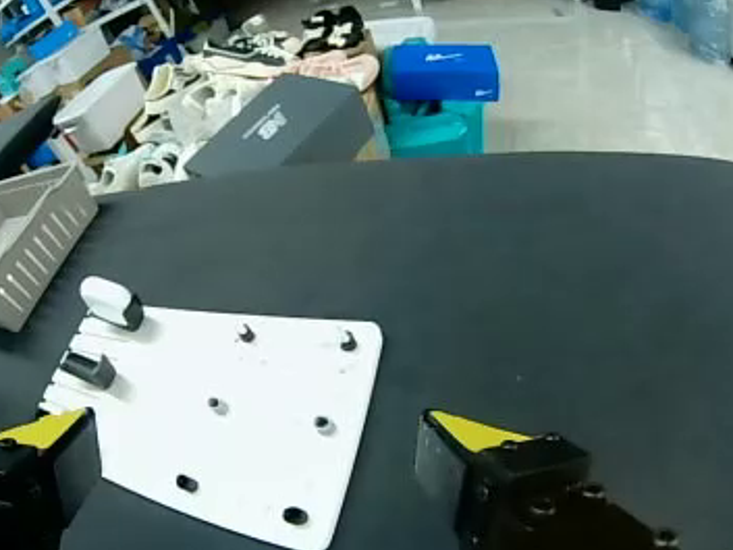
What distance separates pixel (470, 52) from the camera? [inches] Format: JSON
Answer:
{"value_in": 47.4}
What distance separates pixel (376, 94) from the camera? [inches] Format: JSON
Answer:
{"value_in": 45.0}
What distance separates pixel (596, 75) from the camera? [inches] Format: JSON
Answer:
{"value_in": 67.7}
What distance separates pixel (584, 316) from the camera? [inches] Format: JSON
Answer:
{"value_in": 10.9}
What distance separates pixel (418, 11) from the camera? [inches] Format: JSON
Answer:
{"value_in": 101.9}
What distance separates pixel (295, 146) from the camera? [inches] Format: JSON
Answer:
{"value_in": 28.5}
